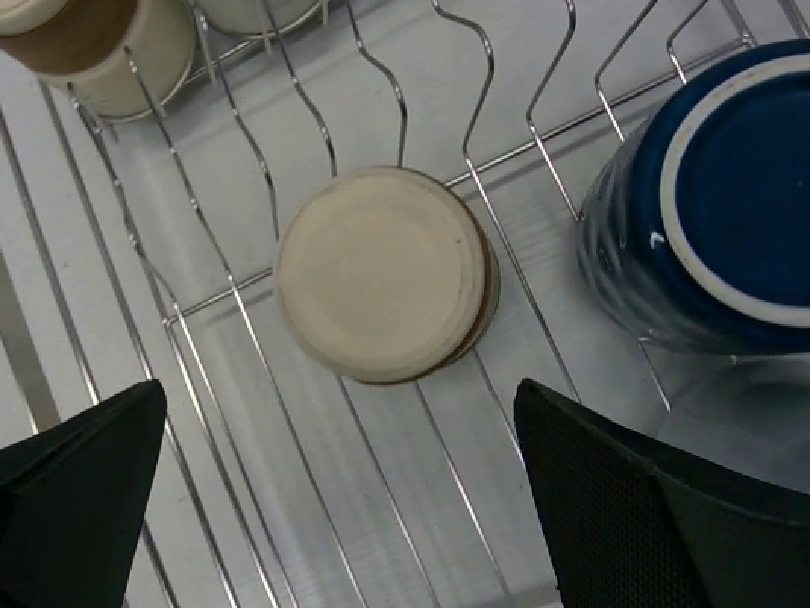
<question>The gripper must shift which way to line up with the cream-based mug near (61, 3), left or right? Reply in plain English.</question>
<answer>From what I can see, left.</answer>
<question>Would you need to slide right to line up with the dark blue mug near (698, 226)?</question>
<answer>Yes</answer>
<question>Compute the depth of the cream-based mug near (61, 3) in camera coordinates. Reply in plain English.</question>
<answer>21.7 centimetres or so.</answer>
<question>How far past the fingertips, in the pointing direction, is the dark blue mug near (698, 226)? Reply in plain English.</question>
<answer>Still 3.4 centimetres.</answer>
